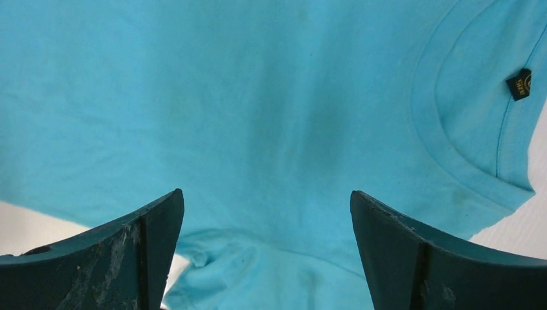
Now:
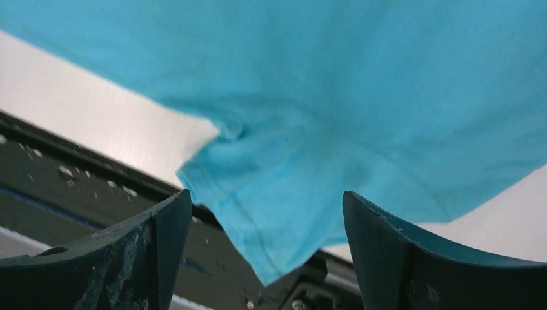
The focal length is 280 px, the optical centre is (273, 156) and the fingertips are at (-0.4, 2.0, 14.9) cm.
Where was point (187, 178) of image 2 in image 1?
[169, 305]
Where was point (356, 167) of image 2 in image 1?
[306, 273]
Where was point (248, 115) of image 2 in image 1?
[208, 245]
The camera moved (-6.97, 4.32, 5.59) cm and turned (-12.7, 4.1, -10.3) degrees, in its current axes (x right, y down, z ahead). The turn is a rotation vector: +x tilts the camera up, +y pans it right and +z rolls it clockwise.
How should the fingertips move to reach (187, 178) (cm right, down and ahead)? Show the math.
Same point in image 1: (169, 305)
Lens distortion: small
Without the rotation = (169, 305) rotated by (12.7, -4.1, 10.3) degrees = (136, 215)
Shift in x = 136 − 187 = -51 px
Pixels from centre = 136 − 273 = -137 px
Depth = (focal length × move right − pixels from centre × move ahead) ÷ shift = (280 × (-6.97) − (-137) × 5.59) ÷ (-51) = (-1951.6 − (-765.83)) ÷ (-51) = -1185.77 ÷ (-51) = 23.3 cm
Right of the camera = (x − centre x) × depth ÷ focal length = (187 − 273) × 23.3 ÷ 280 = -7.2 cm
Down from the camera = (y − centre y) × depth ÷ focal length = (178 − 156) × 23.3 ÷ 280 = 1.8 cm
Offset = (right, down, depth) − fingertips = (-7.2, 1.8, 23.3) − (-0.4, 2.0, 14.9) = (-6.8, -0.2, 8.4) cm
Between the fingers? no
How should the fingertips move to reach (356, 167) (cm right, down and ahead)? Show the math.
Same point in image 1: (306, 273)
Lens distortion: small
Without the rotation = (306, 273) rotated by (12.7, -4.1, 10.3) degrees = (270, 207)
Shift in x = 270 − 356 = -86 px
Pixels from centre = 270 − 273 = -3 px
Depth = (focal length × move right − pixels from centre × move ahead) ÷ shift = (280 × (-6.97) − (-3) × 5.59) ÷ (-86) = (-1951.6 − (-16.77)) ÷ (-86) = -1934.83 ÷ (-86) = 22.5 cm
Right of the camera = (x − centre x) × depth ÷ focal length = (356 − 273) × 22.5 ÷ 280 = 6.7 cm
Down from the camera = (y − centre y) × depth ÷ focal length = (167 − 156) × 22.5 ÷ 280 = 0.9 cm
Offset = (right, down, depth) − fingertips = (6.7, 0.9, 22.5) − (-0.4, 2.0, 14.9) = (7.1, -1.1, 7.6) cm
Between the fingers? no
